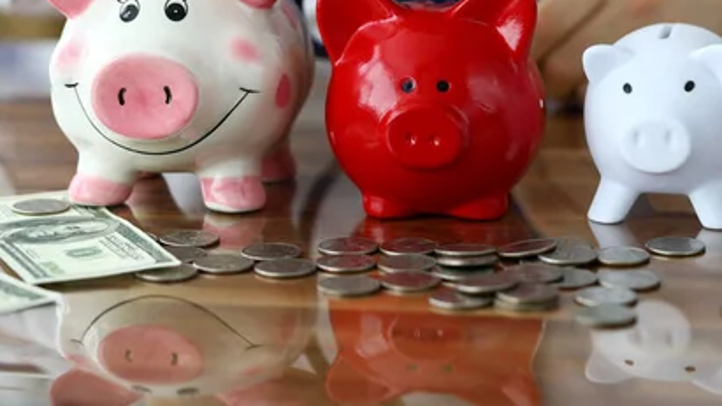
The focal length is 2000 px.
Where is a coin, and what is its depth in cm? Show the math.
Pixel: (675, 246)
Edges: (645, 245), (707, 246)
Span in the image = sqrt((707 - 645)**2 + (246 - 245)**2) = 62 px
Physical span ~ 2.4 cm
Distance from the camera = focal length * physical span / span in the image = 2000 * 2.4 / 62 = 77.4 cm
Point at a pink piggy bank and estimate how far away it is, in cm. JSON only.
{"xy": [174, 64], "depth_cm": 79.7}
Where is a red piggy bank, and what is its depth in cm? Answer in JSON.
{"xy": [433, 97], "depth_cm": 79.4}
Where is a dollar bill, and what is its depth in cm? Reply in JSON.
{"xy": [60, 239], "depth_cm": 77.6}
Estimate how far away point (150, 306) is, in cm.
70.5
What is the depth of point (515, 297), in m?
0.697
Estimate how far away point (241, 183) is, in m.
0.833
